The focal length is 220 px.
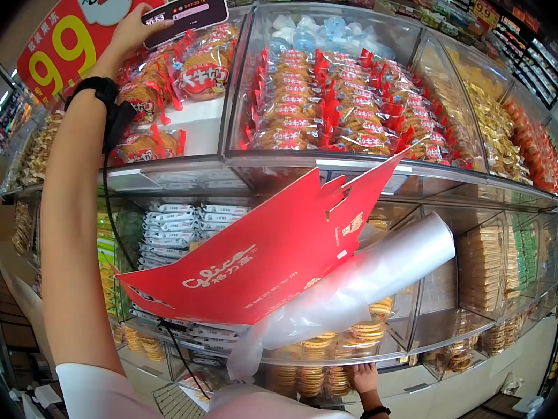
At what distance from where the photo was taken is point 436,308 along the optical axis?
456mm

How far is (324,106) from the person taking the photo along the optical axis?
24.9cm

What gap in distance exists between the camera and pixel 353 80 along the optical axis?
0.882ft

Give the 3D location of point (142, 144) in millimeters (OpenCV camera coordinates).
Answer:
(-182, -89, 236)

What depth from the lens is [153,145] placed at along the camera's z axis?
24.2 cm

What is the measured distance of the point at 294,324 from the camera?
30.5cm

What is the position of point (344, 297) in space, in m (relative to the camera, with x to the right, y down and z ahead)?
(0.095, 0.128, 0.285)

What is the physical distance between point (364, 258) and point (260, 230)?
23.4cm

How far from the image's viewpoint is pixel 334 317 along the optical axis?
296 millimetres

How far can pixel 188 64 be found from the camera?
8.38 inches

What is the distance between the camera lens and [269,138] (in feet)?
0.783

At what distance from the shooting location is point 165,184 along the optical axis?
0.406 meters

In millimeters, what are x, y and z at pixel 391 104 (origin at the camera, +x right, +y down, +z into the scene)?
(157, -148, 245)

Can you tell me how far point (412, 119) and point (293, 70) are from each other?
194 mm

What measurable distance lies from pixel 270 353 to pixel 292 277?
1.336ft
